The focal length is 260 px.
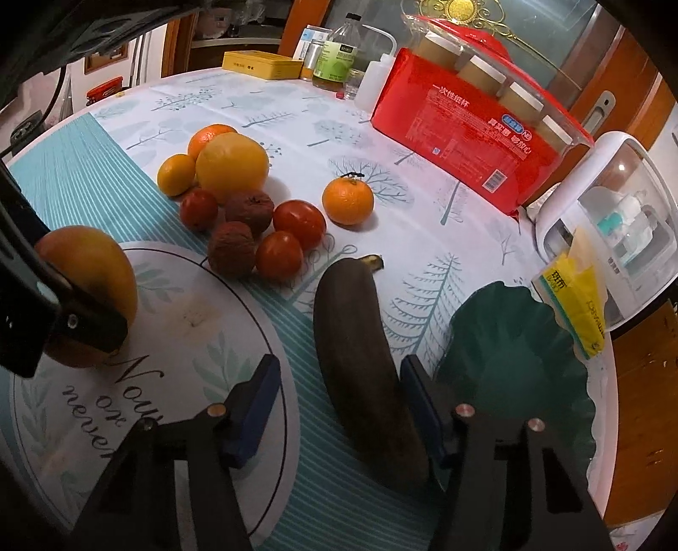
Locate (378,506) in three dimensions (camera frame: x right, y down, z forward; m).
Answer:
(0.020, 0.112, 0.100)

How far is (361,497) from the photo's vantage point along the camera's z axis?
0.101 metres

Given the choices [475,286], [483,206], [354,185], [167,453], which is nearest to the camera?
[167,453]

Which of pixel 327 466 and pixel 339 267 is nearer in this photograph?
pixel 327 466

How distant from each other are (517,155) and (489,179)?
0.063 m

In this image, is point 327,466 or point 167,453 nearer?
point 167,453

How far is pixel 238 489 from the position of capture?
0.087 metres

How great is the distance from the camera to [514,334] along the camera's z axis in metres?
0.189

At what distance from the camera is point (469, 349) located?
0.496 ft

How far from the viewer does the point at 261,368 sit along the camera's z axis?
0.103 metres

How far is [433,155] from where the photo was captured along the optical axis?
0.335 m

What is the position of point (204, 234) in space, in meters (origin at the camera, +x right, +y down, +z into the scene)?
(-0.091, -0.039, 0.154)

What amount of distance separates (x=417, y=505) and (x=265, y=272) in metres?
0.160

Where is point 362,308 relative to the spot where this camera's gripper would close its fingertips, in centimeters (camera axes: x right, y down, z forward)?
(1.0, -2.8, 0.0)

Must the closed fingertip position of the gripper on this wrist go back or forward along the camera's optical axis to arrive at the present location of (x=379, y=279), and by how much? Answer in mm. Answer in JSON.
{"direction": "forward", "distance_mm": 51}

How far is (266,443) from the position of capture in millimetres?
105

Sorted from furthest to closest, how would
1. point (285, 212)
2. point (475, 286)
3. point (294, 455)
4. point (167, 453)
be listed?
point (475, 286) → point (285, 212) → point (294, 455) → point (167, 453)

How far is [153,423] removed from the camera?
62mm

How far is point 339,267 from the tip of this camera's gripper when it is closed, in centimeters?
5.3

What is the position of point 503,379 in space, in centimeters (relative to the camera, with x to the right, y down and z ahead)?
(12.6, 6.8, 16.3)

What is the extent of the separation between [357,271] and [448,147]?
0.299 m

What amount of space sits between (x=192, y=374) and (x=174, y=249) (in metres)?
0.083

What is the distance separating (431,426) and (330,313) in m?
0.073

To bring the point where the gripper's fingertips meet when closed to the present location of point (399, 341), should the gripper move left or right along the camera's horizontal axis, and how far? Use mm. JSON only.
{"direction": "right", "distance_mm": 37}

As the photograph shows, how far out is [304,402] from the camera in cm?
12.2

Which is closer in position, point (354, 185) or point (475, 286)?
point (354, 185)

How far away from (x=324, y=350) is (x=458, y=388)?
0.085m
